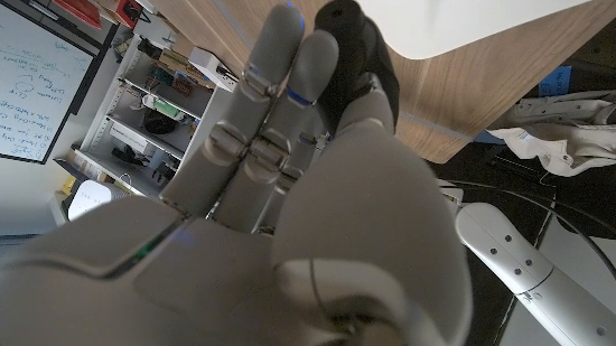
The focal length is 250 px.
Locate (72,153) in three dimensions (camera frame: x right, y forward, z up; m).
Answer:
(-1.799, 1.933, 0.133)

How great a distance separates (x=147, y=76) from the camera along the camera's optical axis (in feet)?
6.76

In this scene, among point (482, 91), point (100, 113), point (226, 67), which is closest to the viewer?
point (482, 91)

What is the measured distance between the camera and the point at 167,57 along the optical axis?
5.807ft

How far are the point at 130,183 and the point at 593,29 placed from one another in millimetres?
2160

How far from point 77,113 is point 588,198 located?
2918 millimetres

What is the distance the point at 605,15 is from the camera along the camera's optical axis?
0.571ft

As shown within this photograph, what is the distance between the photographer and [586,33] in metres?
0.19

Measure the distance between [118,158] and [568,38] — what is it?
2511 mm

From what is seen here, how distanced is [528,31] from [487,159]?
5.587ft

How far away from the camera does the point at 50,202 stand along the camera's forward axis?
2.00 m

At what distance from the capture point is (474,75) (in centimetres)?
28.8

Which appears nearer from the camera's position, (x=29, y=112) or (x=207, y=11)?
(x=207, y=11)

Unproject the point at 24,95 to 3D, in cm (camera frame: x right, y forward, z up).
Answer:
(-166.4, 149.6, 41.8)

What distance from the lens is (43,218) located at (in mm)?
1998

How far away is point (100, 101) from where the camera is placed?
6.348ft

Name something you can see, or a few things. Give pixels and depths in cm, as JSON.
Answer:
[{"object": "plate", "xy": [509, 10], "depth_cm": 18.6}]

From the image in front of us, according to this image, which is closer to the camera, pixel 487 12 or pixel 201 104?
pixel 487 12
